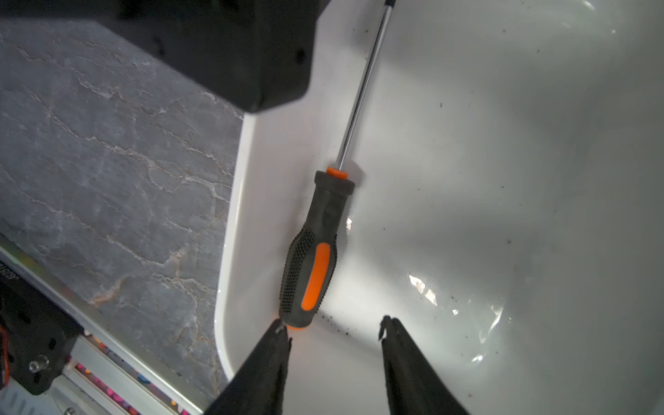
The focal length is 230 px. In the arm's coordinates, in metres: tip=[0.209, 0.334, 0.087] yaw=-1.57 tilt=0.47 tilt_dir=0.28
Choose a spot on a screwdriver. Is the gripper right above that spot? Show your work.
Screwdriver: at (312, 258)
Spot straight below the gripper: (347, 278)
Offset right in the image ≈ -0.018 m
Offset up in the image ≈ 0.019 m
Image right, in the arm's axes = (cos(yaw), sin(yaw)) = (cos(-1.57), sin(-1.57)) = (0.001, -1.000)
Image up, in the arm's axes = (-sin(yaw), cos(yaw)) = (1.000, 0.001)
Move = offset right × image right + offset up × image up = -0.018 × (0.001, -1.000) + 0.019 × (1.000, 0.001) = (0.019, 0.018) m
Goal = tip + move = (0.209, 0.334) + (0.019, 0.018) = (0.228, 0.352) m
Distance to move = √(0.019² + 0.018²) = 0.026 m
Lined up (within 0.02 m)? 0.026 ≥ 0.02, so no
